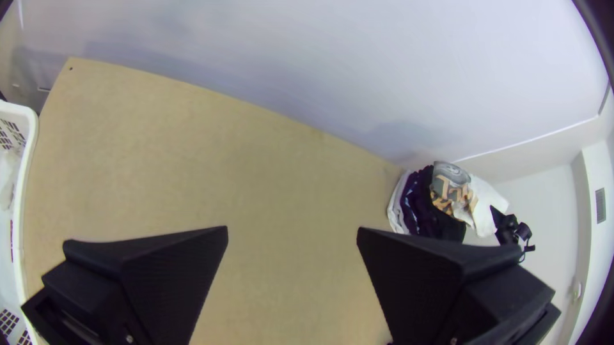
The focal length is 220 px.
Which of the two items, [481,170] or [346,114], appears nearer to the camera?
[346,114]

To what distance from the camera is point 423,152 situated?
2.981 ft

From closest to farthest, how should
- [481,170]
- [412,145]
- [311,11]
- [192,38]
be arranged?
[311,11], [192,38], [412,145], [481,170]

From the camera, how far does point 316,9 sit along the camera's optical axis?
0.323 meters

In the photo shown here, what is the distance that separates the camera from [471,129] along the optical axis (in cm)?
65.6

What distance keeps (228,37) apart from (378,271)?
0.484 metres

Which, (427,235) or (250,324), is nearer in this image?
(250,324)

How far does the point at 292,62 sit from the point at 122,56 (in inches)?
17.35

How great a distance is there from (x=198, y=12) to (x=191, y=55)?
127 mm

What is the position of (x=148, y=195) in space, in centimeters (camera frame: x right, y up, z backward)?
(-21.8, -2.9, -28.4)

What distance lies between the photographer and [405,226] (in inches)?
24.64

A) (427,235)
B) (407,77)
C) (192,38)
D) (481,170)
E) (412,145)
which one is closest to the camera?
(192,38)

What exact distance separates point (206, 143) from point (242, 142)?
6.9cm

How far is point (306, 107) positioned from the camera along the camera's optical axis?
64.1 cm

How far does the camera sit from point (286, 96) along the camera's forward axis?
59.2 centimetres

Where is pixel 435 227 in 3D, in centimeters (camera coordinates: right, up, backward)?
(44.5, -15.6, -56.6)

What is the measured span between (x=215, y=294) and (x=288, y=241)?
171 millimetres

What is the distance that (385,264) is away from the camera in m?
0.080

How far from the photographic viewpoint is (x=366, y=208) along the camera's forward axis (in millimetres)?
581

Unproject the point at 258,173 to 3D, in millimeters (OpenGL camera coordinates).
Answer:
(-61, 6, -409)

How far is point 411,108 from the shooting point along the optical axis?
60.7 centimetres

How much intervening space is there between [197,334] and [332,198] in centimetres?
40.6

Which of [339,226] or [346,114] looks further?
[346,114]
